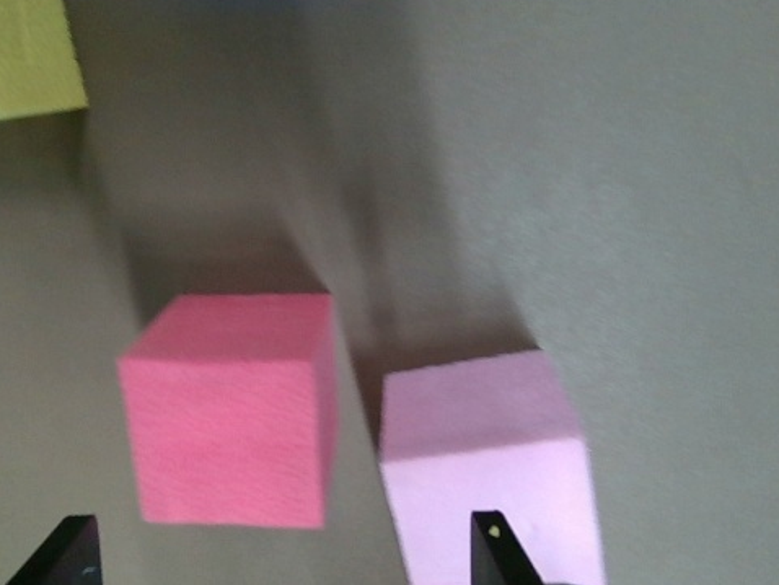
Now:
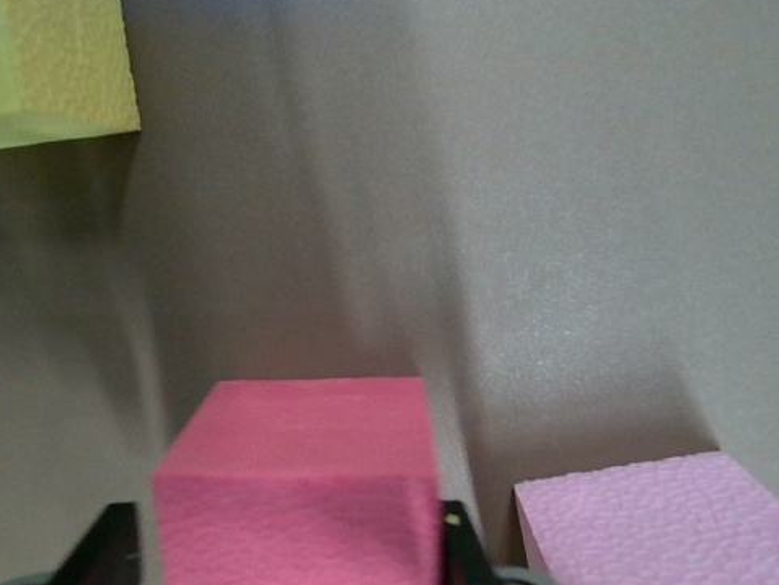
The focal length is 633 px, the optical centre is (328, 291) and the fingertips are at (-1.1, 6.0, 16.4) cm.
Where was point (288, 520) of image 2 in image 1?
[215, 392]
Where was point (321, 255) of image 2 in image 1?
[241, 204]
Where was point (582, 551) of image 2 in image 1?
[413, 418]
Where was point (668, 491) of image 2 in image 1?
[488, 377]
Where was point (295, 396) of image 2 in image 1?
[230, 306]
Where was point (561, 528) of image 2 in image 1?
[407, 403]
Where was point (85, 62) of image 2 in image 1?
[34, 63]
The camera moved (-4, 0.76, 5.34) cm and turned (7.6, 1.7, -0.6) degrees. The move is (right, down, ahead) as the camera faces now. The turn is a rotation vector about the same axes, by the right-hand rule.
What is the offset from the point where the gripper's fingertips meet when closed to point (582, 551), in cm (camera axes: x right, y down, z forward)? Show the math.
In image 1: (413, 418)
Lens distortion: small
With the camera's turn undone = (413, 418) rotated by (-7.6, -1.7, 0.6) degrees = (395, 508)
Parallax in x = 395 − 582 = -187 px
Pixels from centre = 395 − 328 = 67 px
Depth = (focal length × move right − pixels from centre × move ahead) / parallax = (633 × (-4) − 67 × 5.34) / (-187) = (-2532 − 357.78) / (-187) = -2889.78 / (-187) = 15.5 cm
Right of the camera ≈ 6.3 cm
Down from the camera ≈ 6.5 cm
Offset = (right, down, depth) − fingertips = (6.3, 6.5, 15.5) − (-1.1, 6.0, 16.4) = (7.4, 0.5, -0.9) cm
Is that point where the fingertips would close? no
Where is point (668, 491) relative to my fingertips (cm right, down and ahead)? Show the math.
In image 1: (488, 377)
Lens distortion: small
With the camera's turn undone = (488, 377) rotated by (-7.6, -1.7, 0.6) degrees = (471, 465)
Parallax in x = 471 − 668 = -197 px
Pixels from centre = 471 − 328 = 143 px
Depth = (focal length × move right − pixels from centre × move ahead) / parallax = (633 × (-4) − 143 × 5.34) / (-197) = (-2532 − 763.62) / (-197) = -3295.62 / (-197) = 16.7 cm
Right of the camera ≈ 9.1 cm
Down from the camera ≈ 5.4 cm
Offset = (right, down, depth) − fingertips = (9.1, 5.4, 16.7) − (-1.1, 6.0, 16.4) = (10.2, -0.6, 0.3) cm
Is that point where the fingertips would close? no
